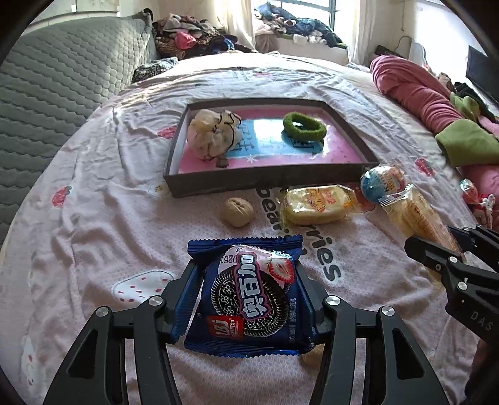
The real width of the walnut is roughly 35 mm.
Out of the dark shallow box and the walnut, closest to the camera is the walnut.
Between the blue Oreo packet near (249, 299) and the yellow snack packet near (315, 204), the object deeper in the scene is the yellow snack packet.
Looking at the blue-and-white egg toy and the beige drawstring pouch, the one further back is the beige drawstring pouch.
